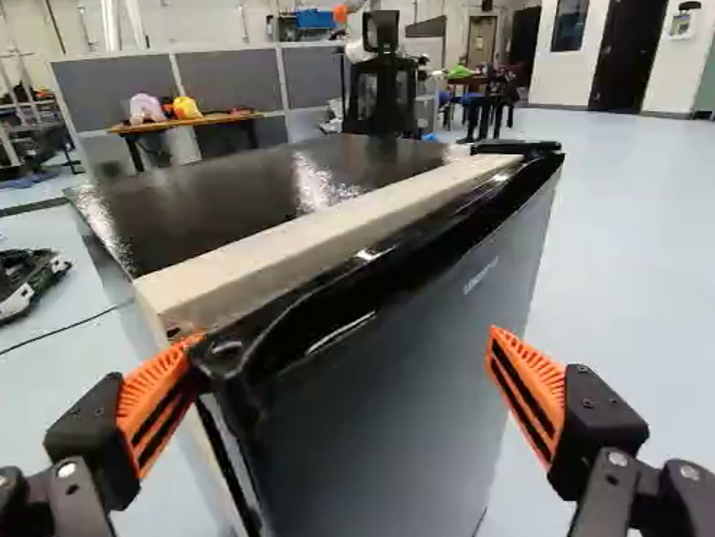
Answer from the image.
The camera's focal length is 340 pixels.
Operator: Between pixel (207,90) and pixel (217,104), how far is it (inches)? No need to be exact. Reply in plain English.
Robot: Around 5 in, point to point.
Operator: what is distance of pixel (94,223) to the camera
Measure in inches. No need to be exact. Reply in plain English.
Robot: Approximately 11 in.
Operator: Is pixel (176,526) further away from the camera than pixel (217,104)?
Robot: no
